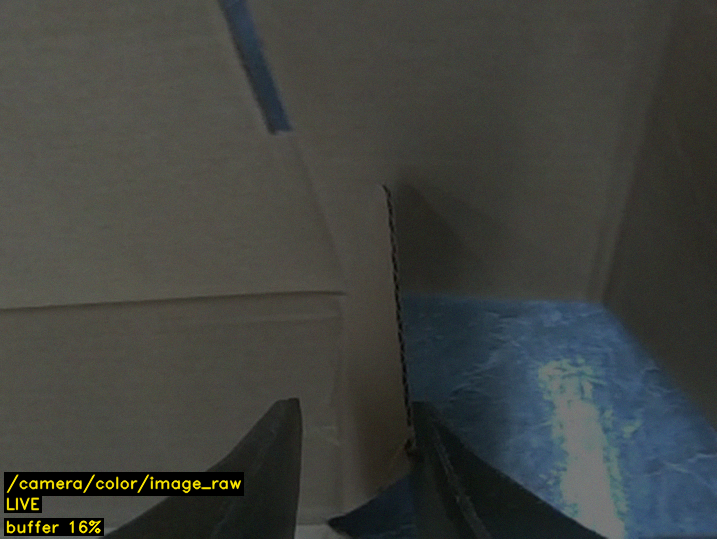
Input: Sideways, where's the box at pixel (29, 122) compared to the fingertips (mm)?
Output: Left 61 millimetres
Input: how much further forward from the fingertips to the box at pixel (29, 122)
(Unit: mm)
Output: 32 millimetres
